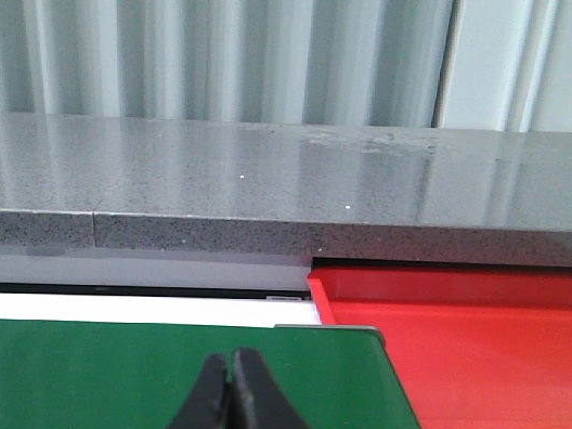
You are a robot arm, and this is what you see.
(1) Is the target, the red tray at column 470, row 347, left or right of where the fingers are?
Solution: right
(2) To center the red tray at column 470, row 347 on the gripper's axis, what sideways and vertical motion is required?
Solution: 215 mm to the right, 186 mm down
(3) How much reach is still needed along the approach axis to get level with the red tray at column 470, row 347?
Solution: 330 mm
